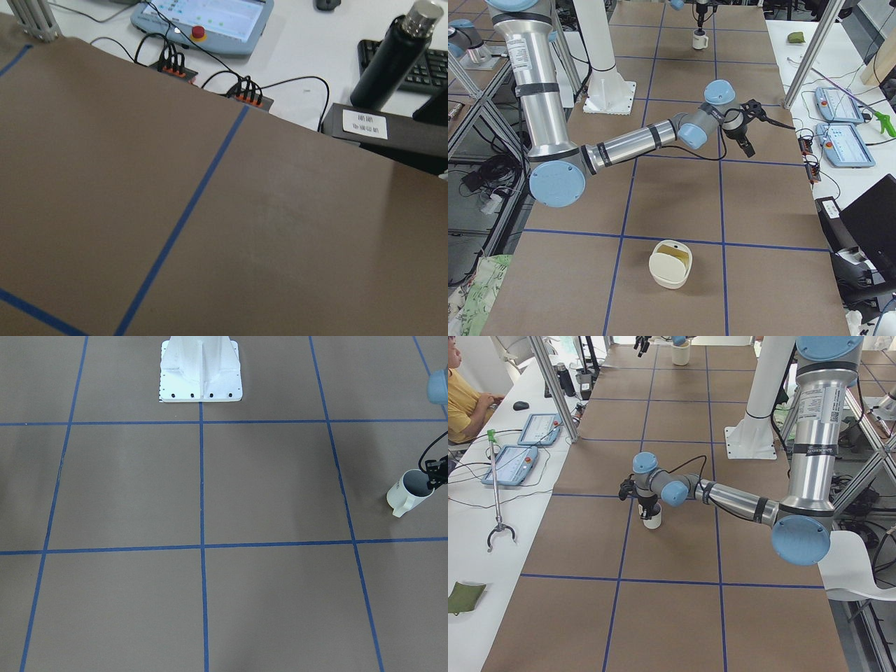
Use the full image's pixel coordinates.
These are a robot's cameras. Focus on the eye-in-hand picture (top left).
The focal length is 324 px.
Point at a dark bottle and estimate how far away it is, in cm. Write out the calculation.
Position in the image: (395, 59)
Opposite edges: (380, 46), (413, 65)
Span in the image = sqrt((413 - 380)**2 + (65 - 46)**2) = 38 px
Physical span ~ 6.2 cm
Depth = focal length * physical span / span in the image = 324 * 6.2 / 38 = 52.9 cm
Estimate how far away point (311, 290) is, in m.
0.403
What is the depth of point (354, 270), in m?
0.417
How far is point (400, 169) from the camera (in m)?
0.486
